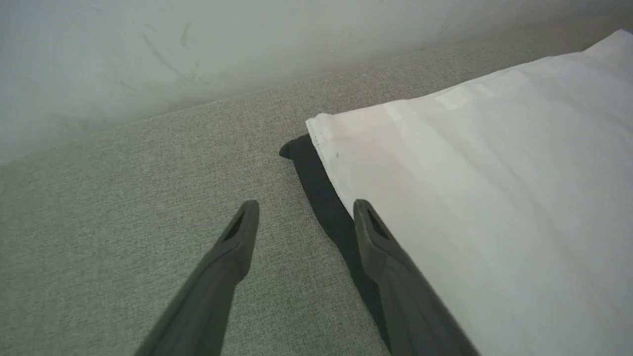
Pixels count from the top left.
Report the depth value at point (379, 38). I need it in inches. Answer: approx. 12.6 inches
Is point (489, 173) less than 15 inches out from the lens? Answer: yep
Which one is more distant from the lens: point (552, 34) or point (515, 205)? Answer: point (552, 34)
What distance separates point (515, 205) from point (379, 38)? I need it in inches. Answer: approx. 10.2 inches
